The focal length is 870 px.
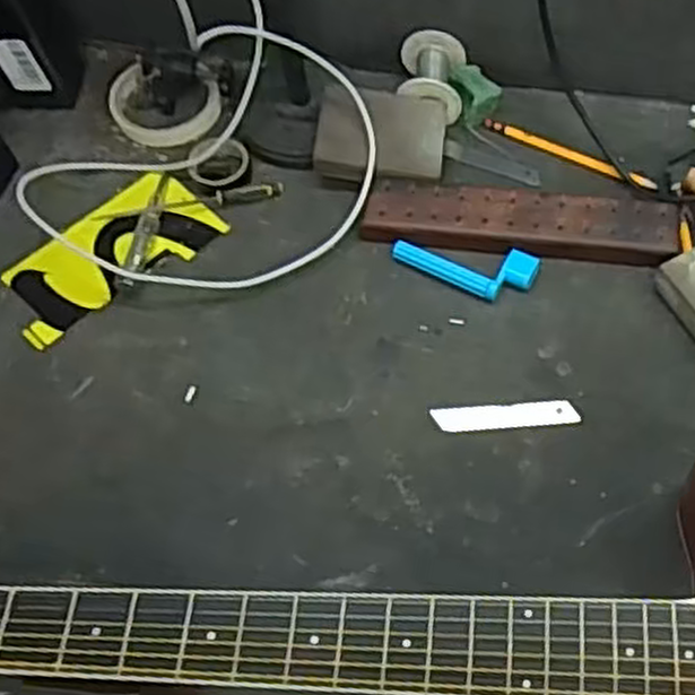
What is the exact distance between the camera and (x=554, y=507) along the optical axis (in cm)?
58.6

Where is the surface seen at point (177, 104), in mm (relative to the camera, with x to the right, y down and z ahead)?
(-136, -203, 798)

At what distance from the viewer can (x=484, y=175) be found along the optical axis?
0.727 m

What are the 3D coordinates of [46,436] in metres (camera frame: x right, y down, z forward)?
(-0.206, 0.066, 0.661)

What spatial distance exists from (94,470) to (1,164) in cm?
27.4

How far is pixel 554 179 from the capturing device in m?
0.720

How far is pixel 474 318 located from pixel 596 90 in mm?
255

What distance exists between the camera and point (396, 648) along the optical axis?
44.9cm

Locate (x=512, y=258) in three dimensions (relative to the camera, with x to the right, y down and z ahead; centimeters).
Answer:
(13.1, -6.9, 67.9)

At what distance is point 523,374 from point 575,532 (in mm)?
128

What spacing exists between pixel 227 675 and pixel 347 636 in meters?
0.064

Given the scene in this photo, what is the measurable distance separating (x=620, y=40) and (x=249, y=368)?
1.349 feet

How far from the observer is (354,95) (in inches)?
27.70

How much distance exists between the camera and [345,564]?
1.919 feet

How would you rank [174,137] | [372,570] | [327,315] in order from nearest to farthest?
[372,570] → [327,315] → [174,137]

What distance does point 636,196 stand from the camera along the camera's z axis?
0.702 metres

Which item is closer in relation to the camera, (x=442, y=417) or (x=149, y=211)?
(x=442, y=417)

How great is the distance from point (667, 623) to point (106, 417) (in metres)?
0.421

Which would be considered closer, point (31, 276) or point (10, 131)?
point (31, 276)

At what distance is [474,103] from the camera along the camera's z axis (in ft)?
2.438

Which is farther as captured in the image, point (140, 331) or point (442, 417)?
point (140, 331)

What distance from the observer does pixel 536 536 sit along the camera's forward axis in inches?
22.73

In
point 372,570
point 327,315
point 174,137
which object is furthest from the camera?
point 174,137
